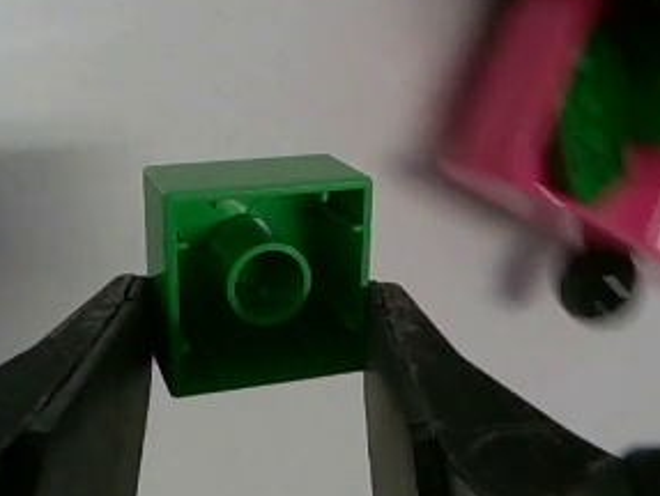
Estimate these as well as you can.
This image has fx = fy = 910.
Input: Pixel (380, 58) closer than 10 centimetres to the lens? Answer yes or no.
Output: No
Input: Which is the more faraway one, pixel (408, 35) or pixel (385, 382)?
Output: Pixel (408, 35)
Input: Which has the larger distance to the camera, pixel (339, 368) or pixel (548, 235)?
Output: Pixel (548, 235)
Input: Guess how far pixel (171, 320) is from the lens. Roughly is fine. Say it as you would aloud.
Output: Thirteen centimetres
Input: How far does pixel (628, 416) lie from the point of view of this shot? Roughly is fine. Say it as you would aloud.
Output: Forty-four centimetres
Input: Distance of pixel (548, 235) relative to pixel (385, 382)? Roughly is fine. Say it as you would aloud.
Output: Twenty-five centimetres
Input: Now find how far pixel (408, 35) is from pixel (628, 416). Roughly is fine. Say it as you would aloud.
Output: Twenty-five centimetres
